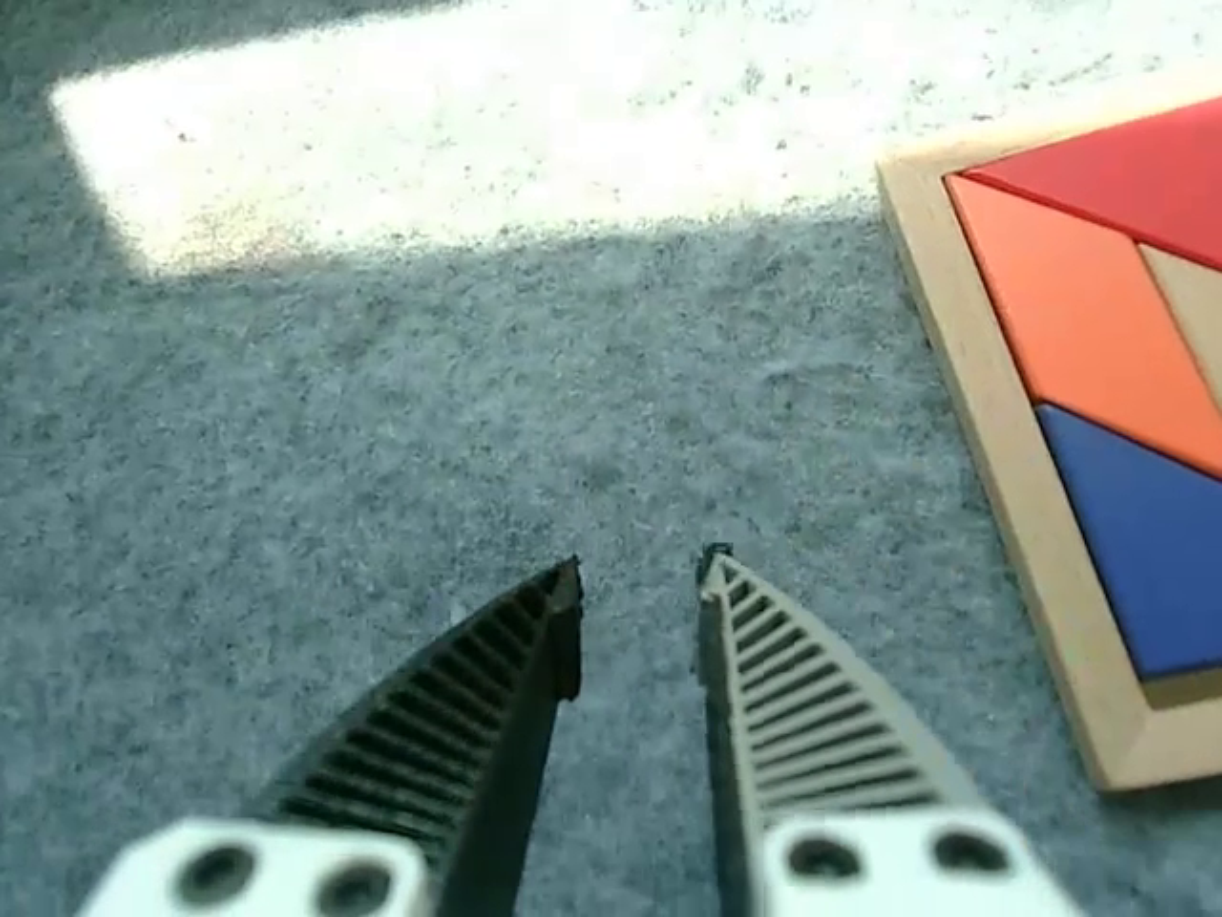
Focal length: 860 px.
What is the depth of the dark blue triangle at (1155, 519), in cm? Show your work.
True size ≈ 3.8 cm
Endpoints: (1125, 438), (1211, 667)
Apparent size = √((1211 - 1125)² + (667 - 438)²) = 245 px
Depth = focal length × true size / apparent size = 860 × 3.8 / 245 = 13.3 cm
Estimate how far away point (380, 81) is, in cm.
22.0
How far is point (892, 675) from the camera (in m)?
0.147
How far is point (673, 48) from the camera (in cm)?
20.3
